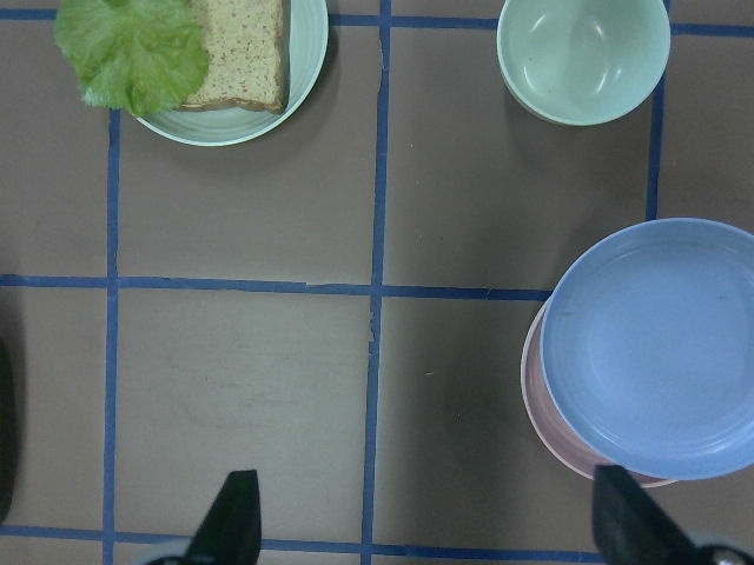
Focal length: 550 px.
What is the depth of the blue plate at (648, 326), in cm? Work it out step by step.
True size: about 19.8 cm
Opposite edges: (647, 223), (647, 473)
Apparent size = 473 - 223 = 250 px
Distance = focal length * true size / apparent size = 550 * 19.8 / 250 = 43.6 cm
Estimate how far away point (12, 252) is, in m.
0.490
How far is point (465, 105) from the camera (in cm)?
47.2
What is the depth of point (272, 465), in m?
0.498
